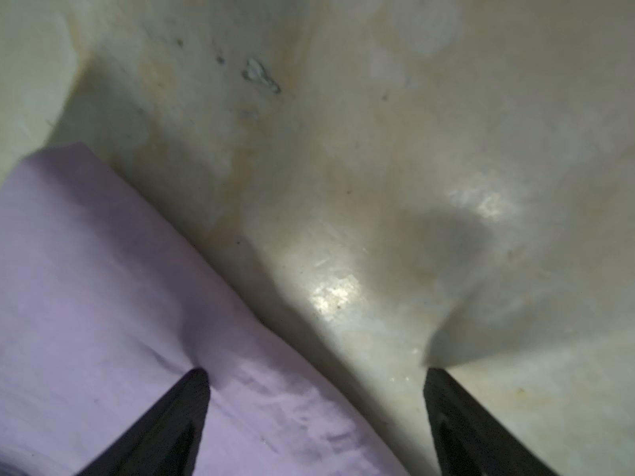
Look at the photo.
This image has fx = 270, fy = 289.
The depth at point x=329, y=150 is 3.0 in.
The depth at point x=198, y=377 is 3.4 in.
Point x=518, y=300 has a depth from the camera of 3.4 in.
The picture puts point x=124, y=71 at a depth of 3.0 in.
Seen from the camera, point x=327, y=294 lies at a depth of 3.8 in.
As the crow flies, point x=291, y=263 to point x=284, y=141 is 1.5 in.
Looking through the camera, point x=291, y=263 is about 3.7 in away.
Seen from the camera, point x=284, y=141 lies at a depth of 3.1 in.
